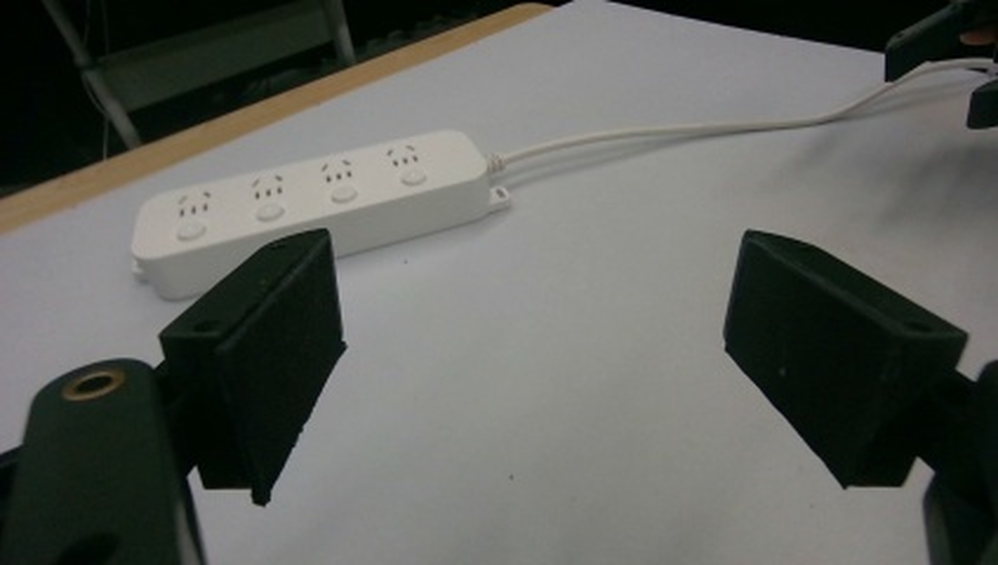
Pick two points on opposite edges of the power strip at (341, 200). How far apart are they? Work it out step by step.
Physical size ≈ 20.1 cm
Edge pixels: (133, 256), (488, 162)
Size in pixels = sqrt((488 - 133)^2 + (256 - 162)^2) = 367 px
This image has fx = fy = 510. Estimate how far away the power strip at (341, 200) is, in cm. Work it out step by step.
Distance from the camera = focal length * physical size / size in pixels = 510 * 20.1 / 367 = 27.9 cm
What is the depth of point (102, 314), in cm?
28.4
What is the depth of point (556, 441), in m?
0.21
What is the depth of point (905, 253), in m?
0.29
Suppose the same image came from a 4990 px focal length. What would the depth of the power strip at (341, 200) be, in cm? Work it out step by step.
Distance from the camera = focal length * physical size / size in pixels = 4990 * 20.1 / 367 = 273.3 cm
